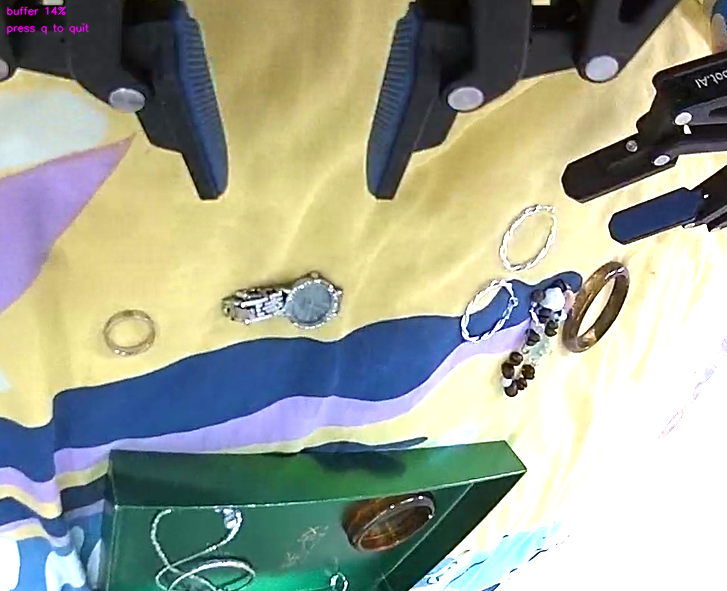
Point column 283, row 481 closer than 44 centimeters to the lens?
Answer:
yes
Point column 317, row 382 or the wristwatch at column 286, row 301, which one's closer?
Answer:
the wristwatch at column 286, row 301
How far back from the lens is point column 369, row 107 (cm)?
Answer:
15.6 centimeters
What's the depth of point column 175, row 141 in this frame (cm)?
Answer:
9.0 centimeters
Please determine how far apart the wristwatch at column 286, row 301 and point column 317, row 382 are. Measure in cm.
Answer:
5.2 centimeters
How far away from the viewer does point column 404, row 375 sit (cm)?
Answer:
24.2 centimeters
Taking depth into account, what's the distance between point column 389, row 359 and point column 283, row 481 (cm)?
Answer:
8.5 centimeters
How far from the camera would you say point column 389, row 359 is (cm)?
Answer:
23.4 centimeters
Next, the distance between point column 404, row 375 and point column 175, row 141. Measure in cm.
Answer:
18.0 centimeters
